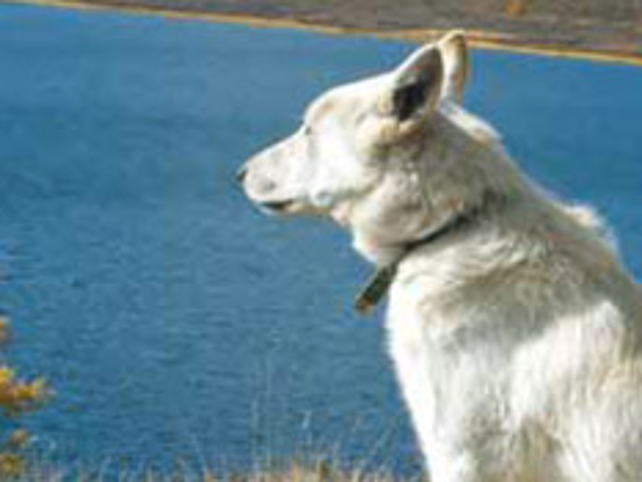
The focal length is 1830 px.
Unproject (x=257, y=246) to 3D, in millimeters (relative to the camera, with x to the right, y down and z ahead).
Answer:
(-1942, 174, 56943)

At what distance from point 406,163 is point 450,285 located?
0.36 m

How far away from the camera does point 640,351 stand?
15.8 ft

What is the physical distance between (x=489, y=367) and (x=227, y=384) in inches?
1434

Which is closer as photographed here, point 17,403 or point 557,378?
point 557,378

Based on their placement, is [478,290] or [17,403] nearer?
[478,290]

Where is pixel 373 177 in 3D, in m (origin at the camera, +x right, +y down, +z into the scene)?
(0.14, -0.17, 5.06)

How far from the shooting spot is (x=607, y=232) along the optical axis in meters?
5.19

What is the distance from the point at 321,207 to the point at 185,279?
154 ft

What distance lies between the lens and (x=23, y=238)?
2298 inches

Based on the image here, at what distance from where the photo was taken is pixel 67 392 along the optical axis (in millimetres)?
41785

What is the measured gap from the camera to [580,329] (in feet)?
15.9

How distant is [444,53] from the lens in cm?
494

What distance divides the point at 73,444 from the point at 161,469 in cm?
489

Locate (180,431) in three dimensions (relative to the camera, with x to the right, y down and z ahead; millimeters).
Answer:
(-2855, 3882, 37675)

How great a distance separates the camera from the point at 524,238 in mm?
4972

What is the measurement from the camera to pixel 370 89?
5.05 m

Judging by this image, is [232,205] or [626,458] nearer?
[626,458]

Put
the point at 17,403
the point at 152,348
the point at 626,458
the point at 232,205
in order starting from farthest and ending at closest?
the point at 232,205
the point at 152,348
the point at 17,403
the point at 626,458

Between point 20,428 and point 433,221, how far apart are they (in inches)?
1370

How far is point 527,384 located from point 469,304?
277mm

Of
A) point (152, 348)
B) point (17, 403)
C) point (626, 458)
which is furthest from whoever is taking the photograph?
point (152, 348)

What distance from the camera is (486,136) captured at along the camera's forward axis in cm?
510
